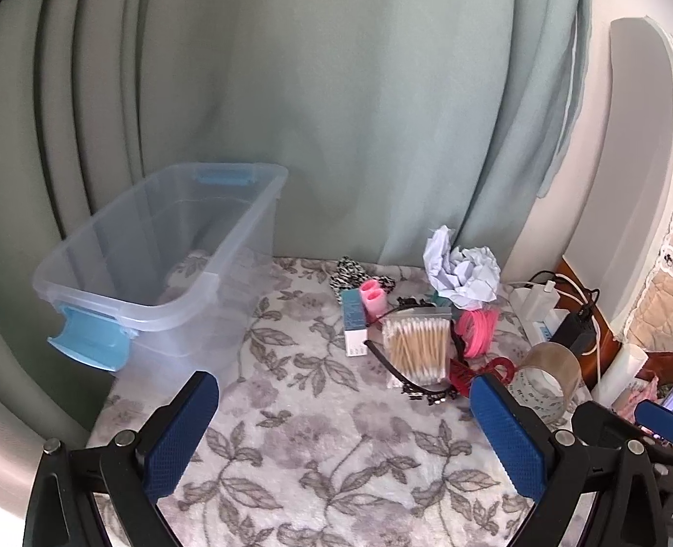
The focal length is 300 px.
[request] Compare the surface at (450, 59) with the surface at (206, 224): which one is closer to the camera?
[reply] The surface at (450, 59)
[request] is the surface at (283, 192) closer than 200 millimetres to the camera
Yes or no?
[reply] No
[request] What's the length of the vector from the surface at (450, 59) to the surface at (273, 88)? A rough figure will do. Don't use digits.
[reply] Two hundred twenty millimetres
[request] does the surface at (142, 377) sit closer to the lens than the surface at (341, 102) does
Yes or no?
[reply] Yes
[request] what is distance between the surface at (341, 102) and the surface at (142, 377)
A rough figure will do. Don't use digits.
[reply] Four hundred eight millimetres
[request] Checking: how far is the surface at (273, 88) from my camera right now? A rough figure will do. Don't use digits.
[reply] Three hundred twenty-three millimetres
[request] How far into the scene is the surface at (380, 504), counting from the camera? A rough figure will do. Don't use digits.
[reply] Two hundred seven millimetres
